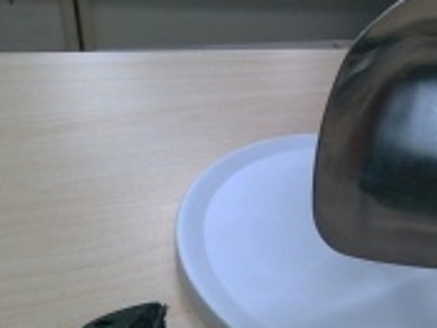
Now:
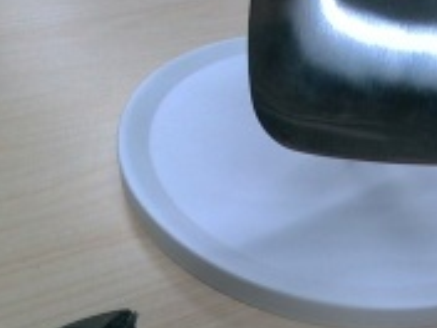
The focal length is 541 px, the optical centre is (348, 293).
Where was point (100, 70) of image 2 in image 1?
[165, 157]
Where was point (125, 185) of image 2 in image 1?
[179, 263]
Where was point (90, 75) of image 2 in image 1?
[156, 161]
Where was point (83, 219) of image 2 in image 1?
[140, 293]
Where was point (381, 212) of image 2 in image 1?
[405, 306]
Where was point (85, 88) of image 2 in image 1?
[151, 173]
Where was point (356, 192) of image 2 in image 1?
[383, 286]
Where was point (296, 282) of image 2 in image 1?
out of view
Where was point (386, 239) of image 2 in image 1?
out of view
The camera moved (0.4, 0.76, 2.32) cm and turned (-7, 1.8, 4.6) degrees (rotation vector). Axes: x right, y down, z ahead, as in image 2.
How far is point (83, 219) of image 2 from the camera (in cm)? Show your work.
In image 1: (140, 293)
Lens distortion: small
With the camera's turn undone = (140, 293) rotated by (7, -1.8, -4.6) degrees = (117, 244)
Disparity in x = 117 - 83 = 34 px
Pixels from centre = 117 - 348 = -231 px
Depth = (focal length * move right - pixels from centre * move ahead) / disparity = (541 * 0.4 - (-231) * 2.32) / 34 = (216.4 - (-535.92)) / 34 = 752.32 / 34 = 22.1 cm
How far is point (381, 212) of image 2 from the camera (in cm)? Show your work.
In image 1: (405, 306)
Lens distortion: small
With the camera's turn undone = (405, 306) rotated by (7, -1.8, -4.6) degrees = (386, 236)
Disparity in y = 236 - 212 = 24 px
Pixels from centre = 236 - 293 = -57 px
Depth = (focal length * move down - pixels from centre * move ahead) / disparity = (541 * 0.76 - (-57) * 2.32) / 24 = (411.16 - (-132.24)) / 24 = 543.4 / 24 = 22.6 cm
